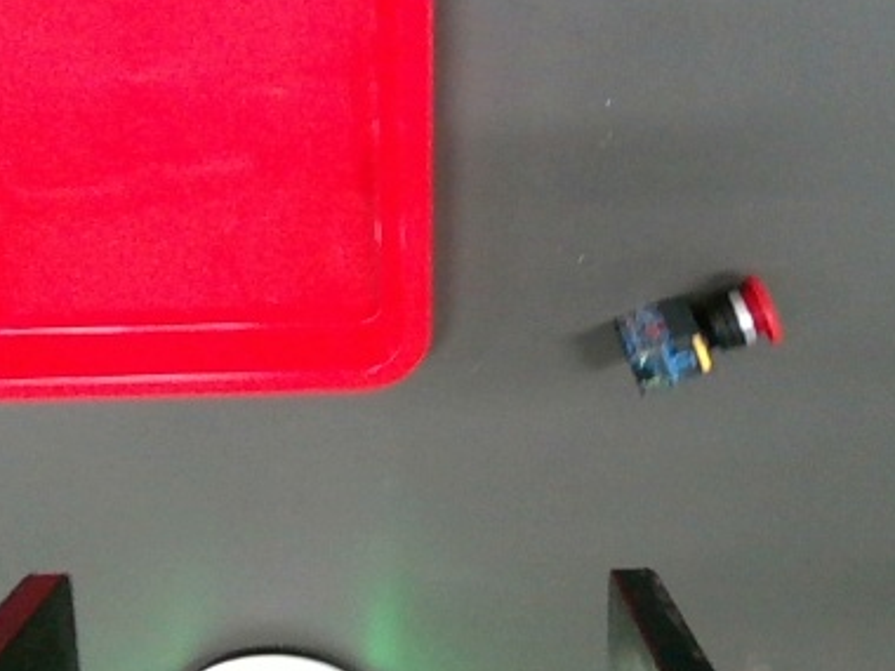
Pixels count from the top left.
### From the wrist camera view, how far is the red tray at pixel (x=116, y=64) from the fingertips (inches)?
approx 12.3 in

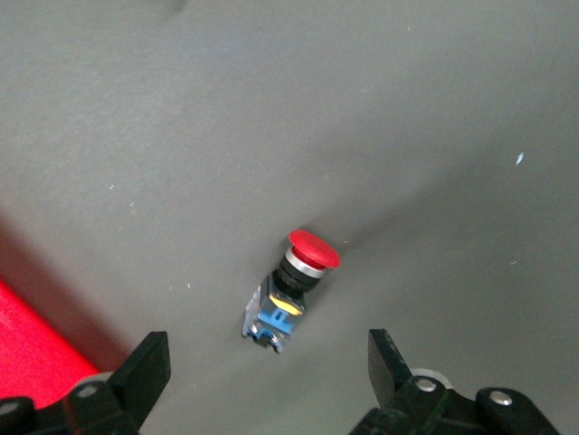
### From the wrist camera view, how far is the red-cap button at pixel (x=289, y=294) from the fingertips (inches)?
approx 2.9 in

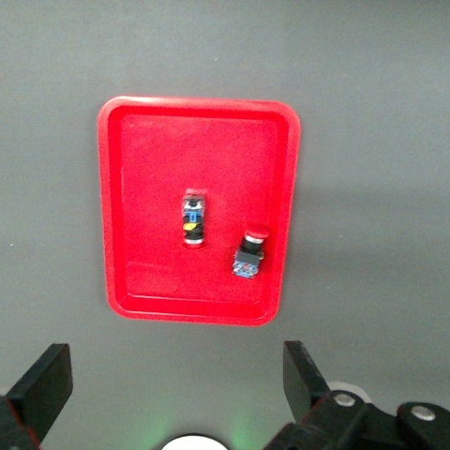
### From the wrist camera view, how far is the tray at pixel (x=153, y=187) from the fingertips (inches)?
approx 15.4 in

